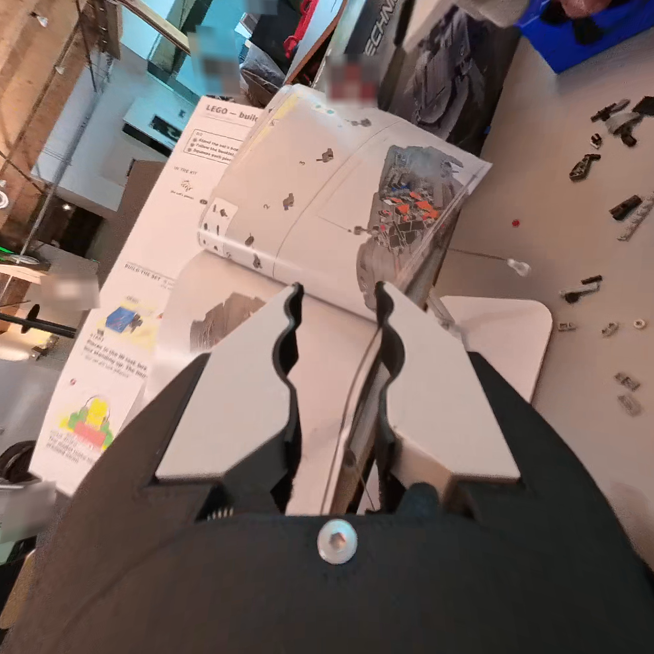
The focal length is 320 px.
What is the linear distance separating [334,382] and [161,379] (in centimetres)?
16.2

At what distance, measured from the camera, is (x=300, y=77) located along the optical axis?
2.328 meters

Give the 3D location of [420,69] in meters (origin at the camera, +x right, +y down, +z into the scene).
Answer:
(0.125, -0.346, 0.415)

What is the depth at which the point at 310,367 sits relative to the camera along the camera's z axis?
0.240 m

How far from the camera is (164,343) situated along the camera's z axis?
0.952 ft

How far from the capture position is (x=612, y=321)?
11.29 inches

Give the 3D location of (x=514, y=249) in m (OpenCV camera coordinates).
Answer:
(0.237, -0.099, 0.392)

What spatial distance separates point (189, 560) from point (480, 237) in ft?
1.593

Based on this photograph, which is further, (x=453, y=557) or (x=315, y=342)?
(x=315, y=342)

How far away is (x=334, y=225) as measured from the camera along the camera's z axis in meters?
0.253

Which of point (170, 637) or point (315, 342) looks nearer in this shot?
point (170, 637)

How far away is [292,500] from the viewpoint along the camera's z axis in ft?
0.834

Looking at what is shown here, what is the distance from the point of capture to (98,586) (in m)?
0.050

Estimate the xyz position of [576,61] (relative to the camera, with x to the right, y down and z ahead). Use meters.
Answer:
(0.332, -0.353, 0.403)

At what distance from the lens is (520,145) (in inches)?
17.26

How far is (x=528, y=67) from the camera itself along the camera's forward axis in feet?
1.557

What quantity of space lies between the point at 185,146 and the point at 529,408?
0.399 metres

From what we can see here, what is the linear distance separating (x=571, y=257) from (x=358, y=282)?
0.263 metres

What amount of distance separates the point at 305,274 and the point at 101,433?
0.822ft

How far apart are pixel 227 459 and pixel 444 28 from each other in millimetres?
595
